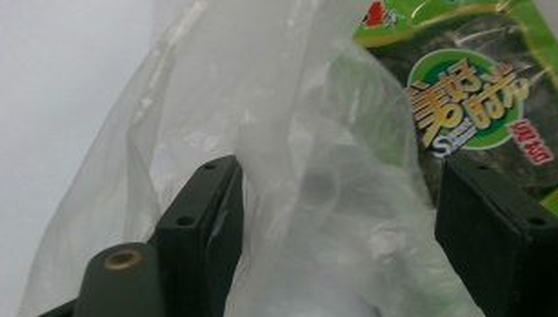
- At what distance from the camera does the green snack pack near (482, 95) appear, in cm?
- about 16.3 cm
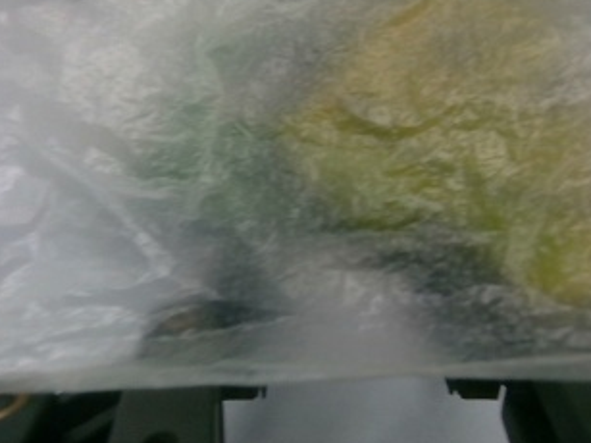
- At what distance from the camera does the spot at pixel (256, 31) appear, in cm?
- about 14.1 cm
